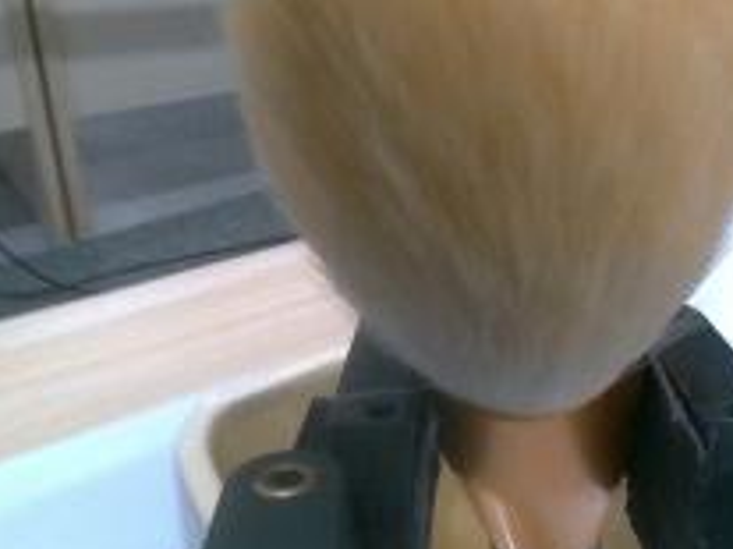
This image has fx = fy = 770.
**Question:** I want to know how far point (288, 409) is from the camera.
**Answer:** approx. 6.2 inches

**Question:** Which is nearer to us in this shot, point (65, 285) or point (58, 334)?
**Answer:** point (58, 334)

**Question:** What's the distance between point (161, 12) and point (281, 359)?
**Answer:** approx. 45.3 inches

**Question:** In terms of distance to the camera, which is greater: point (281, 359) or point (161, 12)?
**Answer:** point (161, 12)

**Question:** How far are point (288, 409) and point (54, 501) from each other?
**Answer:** approx. 5.5 inches

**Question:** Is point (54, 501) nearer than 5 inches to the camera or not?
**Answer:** no

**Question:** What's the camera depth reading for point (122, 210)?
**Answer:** approx. 61.8 inches

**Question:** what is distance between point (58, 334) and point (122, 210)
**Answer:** approx. 50.2 inches

